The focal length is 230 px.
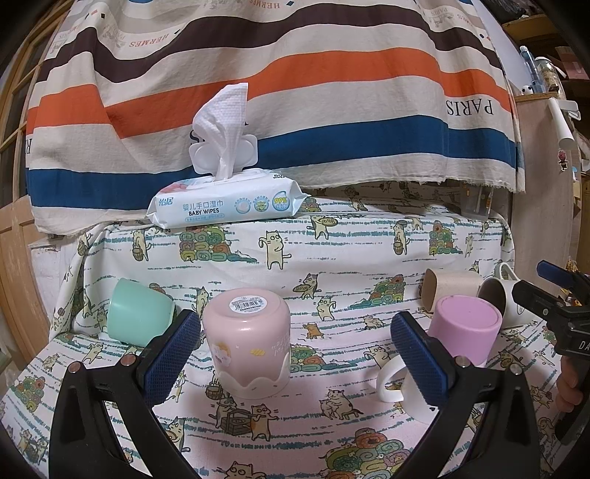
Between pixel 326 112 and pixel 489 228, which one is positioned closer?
pixel 326 112

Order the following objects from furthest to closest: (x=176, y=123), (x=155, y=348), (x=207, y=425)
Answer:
1. (x=176, y=123)
2. (x=207, y=425)
3. (x=155, y=348)

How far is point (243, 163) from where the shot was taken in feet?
1.101

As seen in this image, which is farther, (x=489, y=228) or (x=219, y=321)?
(x=489, y=228)

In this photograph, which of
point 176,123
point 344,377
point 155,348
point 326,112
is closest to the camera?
point 155,348

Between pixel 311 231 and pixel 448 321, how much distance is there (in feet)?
0.697

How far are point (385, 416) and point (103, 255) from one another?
1.383 ft

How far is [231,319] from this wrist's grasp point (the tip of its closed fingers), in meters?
0.073

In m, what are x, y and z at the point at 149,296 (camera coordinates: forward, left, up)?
(0.259, 0.198, -0.068)

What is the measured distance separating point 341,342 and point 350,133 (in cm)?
32.2

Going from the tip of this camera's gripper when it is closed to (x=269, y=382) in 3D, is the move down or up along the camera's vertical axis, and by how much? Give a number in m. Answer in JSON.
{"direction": "down", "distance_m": 0.093}

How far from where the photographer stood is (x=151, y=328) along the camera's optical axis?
0.779 ft

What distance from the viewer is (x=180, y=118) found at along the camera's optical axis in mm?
281

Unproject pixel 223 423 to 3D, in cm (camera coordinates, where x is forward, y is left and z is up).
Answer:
(15.1, 6.3, -15.9)

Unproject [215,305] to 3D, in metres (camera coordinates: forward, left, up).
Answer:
(0.194, 0.071, -0.054)

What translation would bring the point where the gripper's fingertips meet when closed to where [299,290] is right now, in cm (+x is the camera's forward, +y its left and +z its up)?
(19.7, -0.8, -3.0)

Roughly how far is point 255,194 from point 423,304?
33.8 centimetres

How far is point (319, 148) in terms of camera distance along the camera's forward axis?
13.78 inches

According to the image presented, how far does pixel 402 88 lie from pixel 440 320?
1.161ft

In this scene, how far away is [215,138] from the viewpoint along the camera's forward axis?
27.0 centimetres

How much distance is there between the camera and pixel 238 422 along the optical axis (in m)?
0.155

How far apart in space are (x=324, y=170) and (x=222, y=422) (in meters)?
0.383

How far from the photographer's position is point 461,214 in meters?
0.417

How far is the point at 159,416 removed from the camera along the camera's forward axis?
14.2 centimetres

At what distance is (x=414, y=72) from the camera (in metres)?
0.256

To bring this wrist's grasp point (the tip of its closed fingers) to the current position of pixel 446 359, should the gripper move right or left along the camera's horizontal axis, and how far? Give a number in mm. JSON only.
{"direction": "right", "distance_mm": 56}

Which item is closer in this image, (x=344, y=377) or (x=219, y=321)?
(x=219, y=321)
